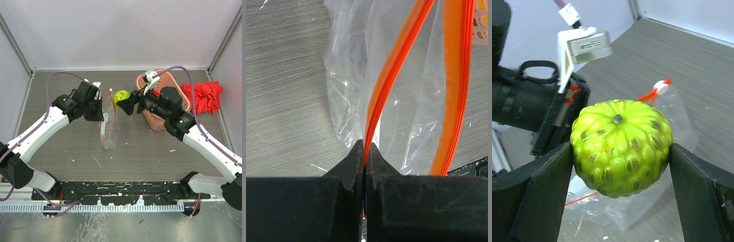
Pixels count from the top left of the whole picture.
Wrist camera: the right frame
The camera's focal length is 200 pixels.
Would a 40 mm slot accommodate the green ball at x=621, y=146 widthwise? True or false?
False.
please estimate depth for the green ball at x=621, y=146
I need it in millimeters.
121
